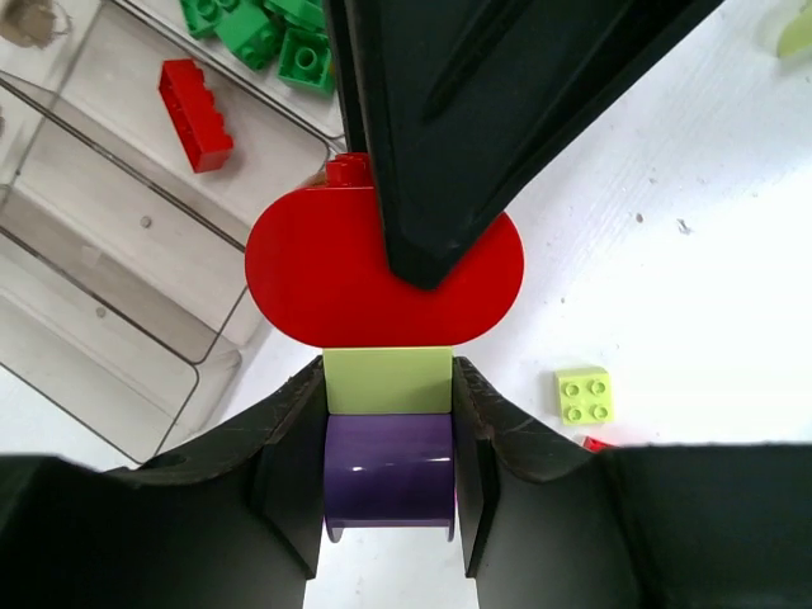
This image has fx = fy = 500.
**Would the containers at x=114, y=267 be on the left or right hand side of a person facing the camera head-on?**
right

**If you faced the camera, which of your ears, right or left, would be farther from the red brick at x=193, y=114?**
left

